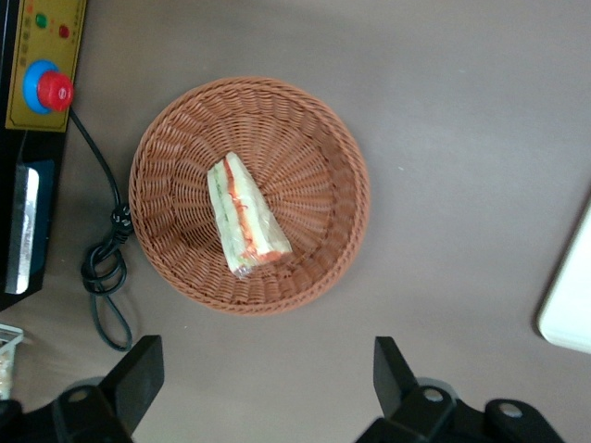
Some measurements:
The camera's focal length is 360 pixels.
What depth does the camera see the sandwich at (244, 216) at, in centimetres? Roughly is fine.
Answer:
The sandwich at (244, 216) has a depth from the camera of 40 centimetres.
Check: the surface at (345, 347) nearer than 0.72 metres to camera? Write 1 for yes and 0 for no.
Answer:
1
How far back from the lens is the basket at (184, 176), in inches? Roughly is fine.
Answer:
The camera is separated from the basket at (184, 176) by 19 inches.
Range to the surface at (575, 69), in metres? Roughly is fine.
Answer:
The surface at (575, 69) lies at roughly 0.45 metres from the camera.
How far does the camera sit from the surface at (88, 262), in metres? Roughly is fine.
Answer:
The surface at (88, 262) lies at roughly 0.50 metres from the camera.
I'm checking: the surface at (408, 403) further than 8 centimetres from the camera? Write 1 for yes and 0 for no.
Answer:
1
